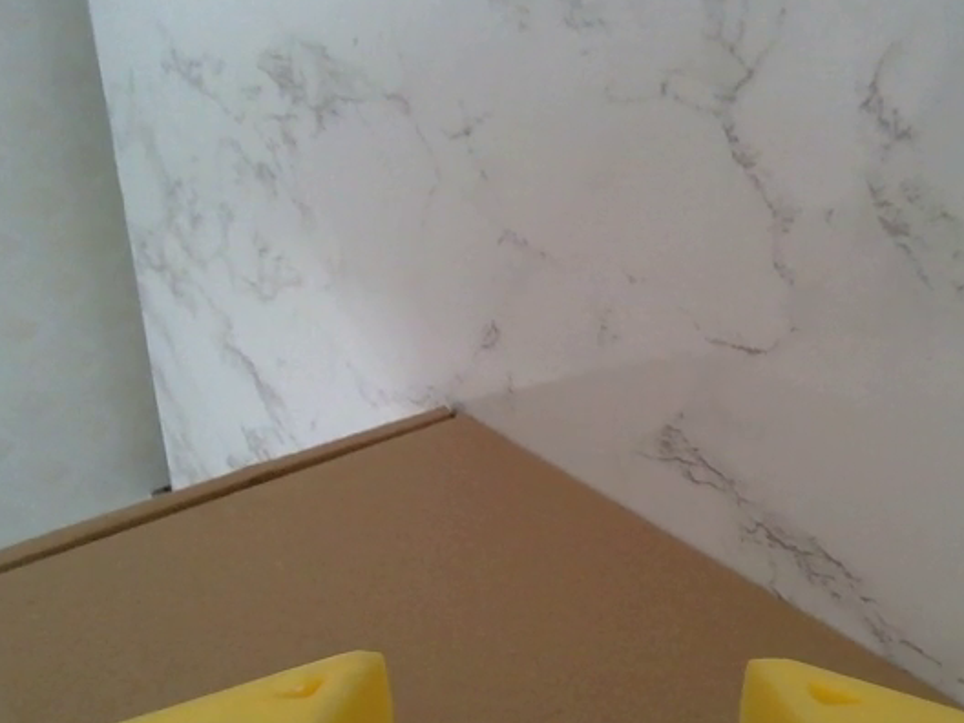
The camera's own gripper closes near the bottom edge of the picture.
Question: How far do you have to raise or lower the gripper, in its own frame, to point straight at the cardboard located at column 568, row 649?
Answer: 5.2 centimetres down

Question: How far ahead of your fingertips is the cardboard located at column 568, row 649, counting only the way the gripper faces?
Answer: 6.4 centimetres

